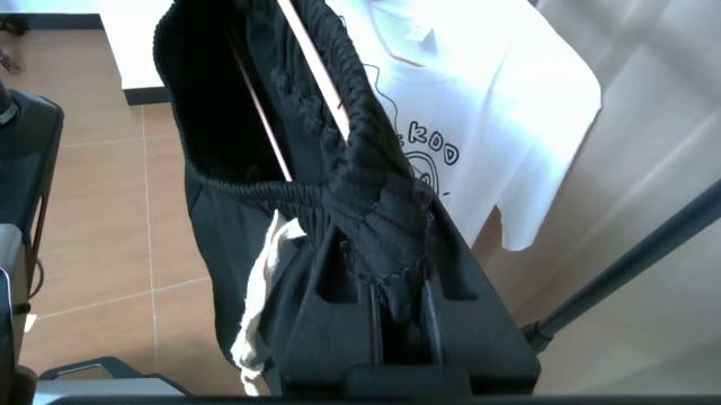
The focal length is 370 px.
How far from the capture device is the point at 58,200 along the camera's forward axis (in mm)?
1367

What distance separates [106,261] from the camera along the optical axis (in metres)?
1.254

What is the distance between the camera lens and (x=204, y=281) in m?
1.280

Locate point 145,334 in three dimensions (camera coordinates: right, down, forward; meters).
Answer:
(-0.663, 0.416, 1.121)

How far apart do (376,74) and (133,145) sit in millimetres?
1543

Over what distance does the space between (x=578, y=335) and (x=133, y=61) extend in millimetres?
2114

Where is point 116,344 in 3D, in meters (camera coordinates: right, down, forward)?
(-0.731, 0.434, 1.084)

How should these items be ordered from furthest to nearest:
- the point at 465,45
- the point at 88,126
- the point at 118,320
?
the point at 88,126, the point at 118,320, the point at 465,45

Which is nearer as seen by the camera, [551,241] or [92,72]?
[551,241]

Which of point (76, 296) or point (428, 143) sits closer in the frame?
point (428, 143)

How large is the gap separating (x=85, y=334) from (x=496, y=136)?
49.97 inches

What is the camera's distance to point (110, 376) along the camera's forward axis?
821 millimetres

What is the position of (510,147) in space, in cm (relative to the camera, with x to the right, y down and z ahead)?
(26.3, -9.3, 62.7)

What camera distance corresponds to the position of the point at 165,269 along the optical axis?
50.49 inches

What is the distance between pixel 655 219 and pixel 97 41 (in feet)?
9.236

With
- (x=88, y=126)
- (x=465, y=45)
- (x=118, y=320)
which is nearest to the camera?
(x=465, y=45)

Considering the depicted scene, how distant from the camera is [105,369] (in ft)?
2.726

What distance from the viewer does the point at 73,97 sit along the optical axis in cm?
179.2

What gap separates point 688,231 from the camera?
0.305 meters

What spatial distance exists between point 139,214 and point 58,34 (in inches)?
61.95

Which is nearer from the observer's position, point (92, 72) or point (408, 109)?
point (408, 109)

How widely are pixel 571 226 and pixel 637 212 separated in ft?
0.370

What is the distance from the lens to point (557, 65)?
1.758ft
